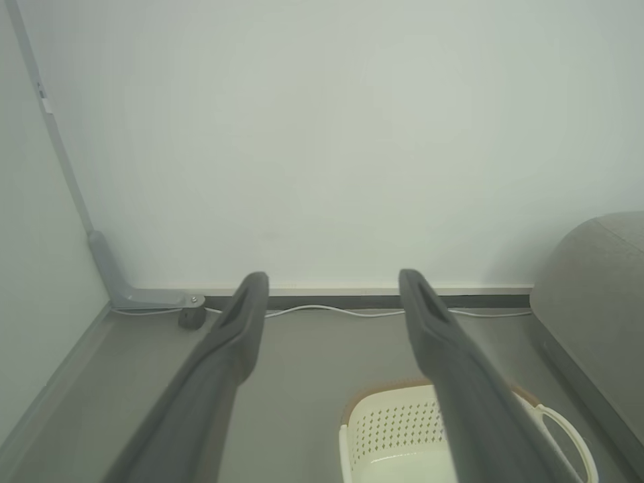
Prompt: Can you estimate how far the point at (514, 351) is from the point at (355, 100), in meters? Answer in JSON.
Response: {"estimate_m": 0.663}

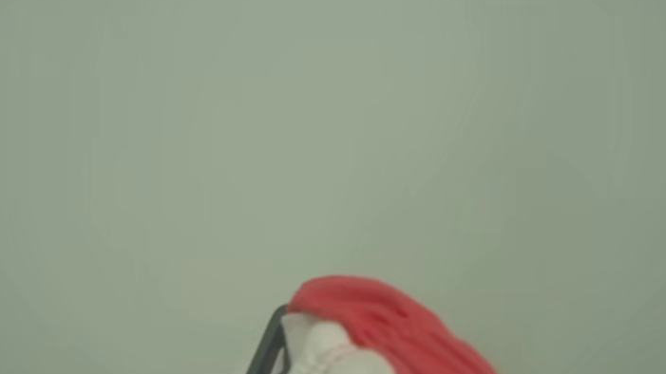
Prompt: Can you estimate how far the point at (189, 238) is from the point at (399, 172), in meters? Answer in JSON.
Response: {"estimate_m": 0.277}

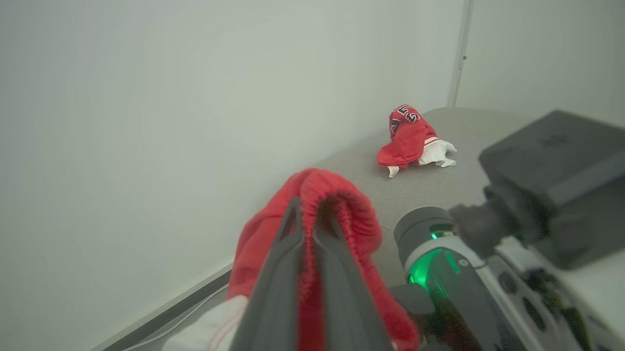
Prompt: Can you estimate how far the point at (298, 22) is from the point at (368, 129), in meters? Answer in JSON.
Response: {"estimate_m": 0.573}

